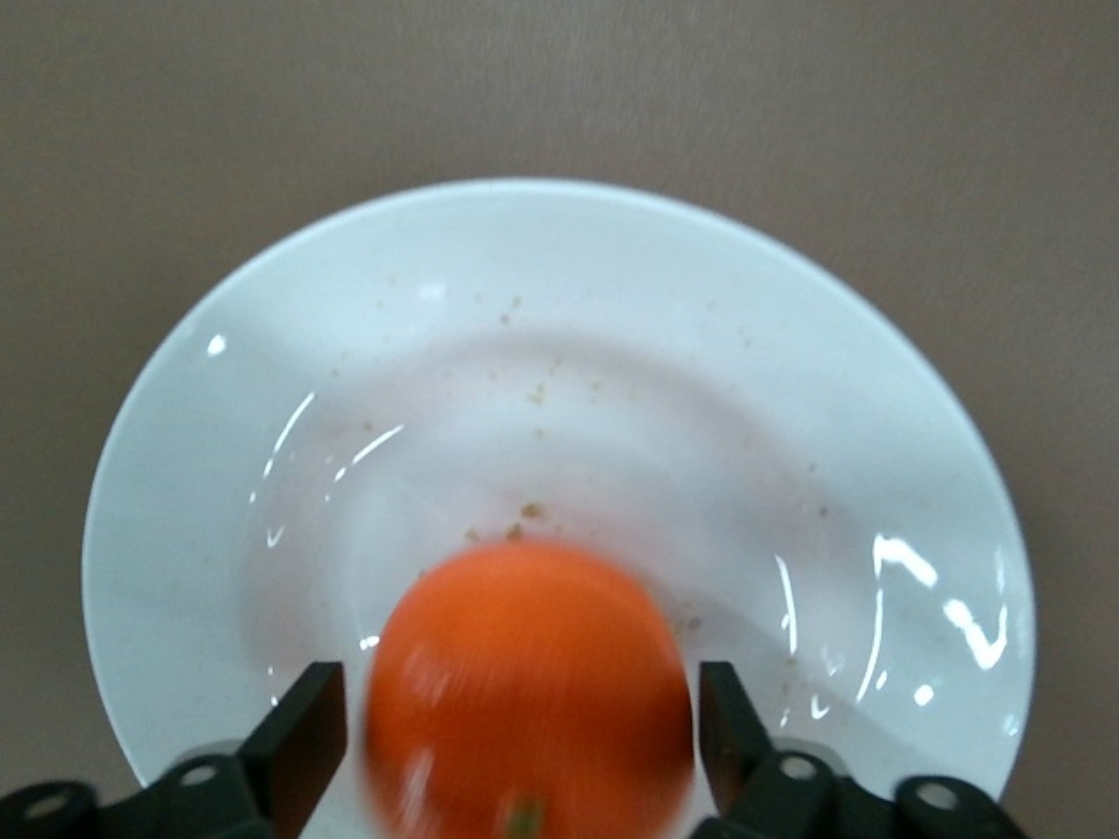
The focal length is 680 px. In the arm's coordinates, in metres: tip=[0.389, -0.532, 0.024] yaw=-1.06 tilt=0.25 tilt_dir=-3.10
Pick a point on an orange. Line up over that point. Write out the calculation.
Orange: at (530, 707)
Where the gripper would land: (541, 612)
Gap right in the picture ≈ 0.008 m
Gap up in the picture ≈ 0.023 m, ignoring height (the point only appears below the landing spot because of the viewpoint)
Picture right, in the arm's axes = (cos(yaw), sin(yaw)) = (cos(-1.06), sin(-1.06)) = (0.489, -0.872)
Picture up, in the arm's axes = (-sin(yaw), cos(yaw)) = (0.872, 0.489)
Move = gap right × picture right + gap up × picture up = 0.008 × (0.489, -0.872) + 0.023 × (0.872, 0.489) = (0.024, 0.004) m
Goal = tip + move = (0.389, -0.532) + (0.024, 0.004) = (0.413, -0.528) m
Length of the move = √(0.024² + 0.004²) = 0.024 m
Lined up before the move (within 0.02 m)? 0.024 ≥ 0.02, so no
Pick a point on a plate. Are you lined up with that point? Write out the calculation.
Plate: at (607, 367)
Where the gripper would land: (541, 612)
Gap right in the picture ≈ 0.019 m
Gap up in the picture ≈ 0.072 m
Picture right, in the arm's axes = (cos(yaw), sin(yaw)) = (cos(-1.06), sin(-1.06)) = (0.489, -0.872)
Picture up, in the arm's axes = (-sin(yaw), cos(yaw)) = (0.872, 0.489)
Move = gap right × picture right + gap up × picture up = 0.019 × (0.489, -0.872) + 0.072 × (0.872, 0.489) = (0.072, 0.019) m
Goal = tip + move = (0.389, -0.532) + (0.072, 0.019) = (0.461, -0.513) m
Length of the move = √(0.072² + 0.019²) = 0.074 m
Lined up (within 0.02 m)? 0.074 ≥ 0.02, so no
